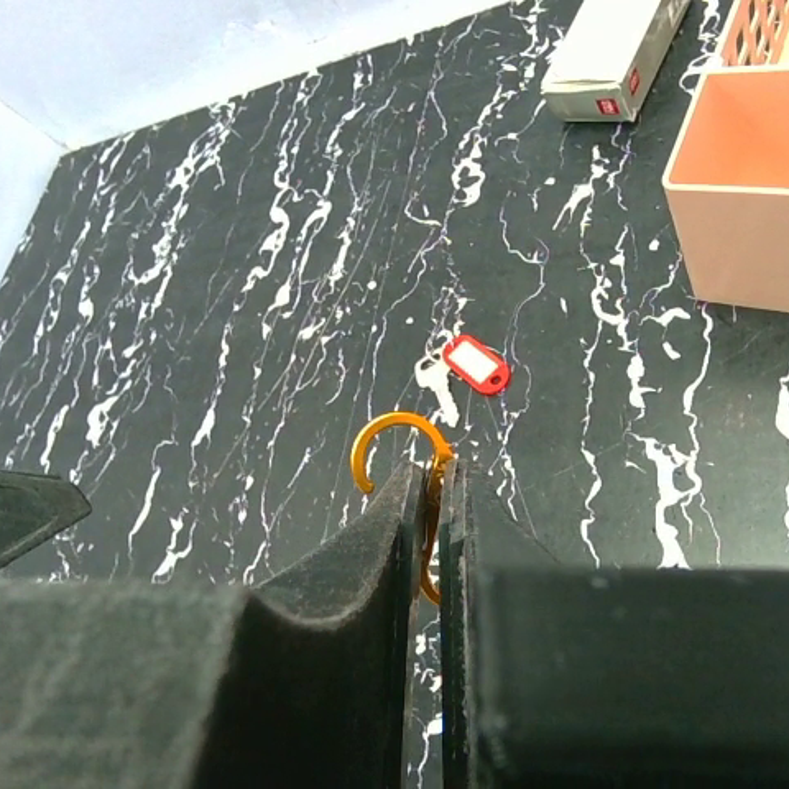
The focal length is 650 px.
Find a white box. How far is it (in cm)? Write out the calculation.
Pixel: (600, 73)
Opposite edges: (568, 32), (656, 73)
Size in pixels = √((656 - 568)² + (73 - 32)²) = 97 px
Physical size ≈ 6.2 cm
Depth = focal length × physical size / size in pixels = 650 × 6.2 / 97 = 41.5 cm
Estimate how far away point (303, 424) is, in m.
0.417
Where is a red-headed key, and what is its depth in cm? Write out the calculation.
Pixel: (480, 369)
Opposite edges: (464, 380), (489, 350)
Size in pixels = √((489 - 464)² + (380 - 350)²) = 39 px
Physical size ≈ 2.3 cm
Depth = focal length × physical size / size in pixels = 650 × 2.3 / 39 = 38.3 cm
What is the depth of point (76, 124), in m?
0.738
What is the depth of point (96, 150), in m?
0.724
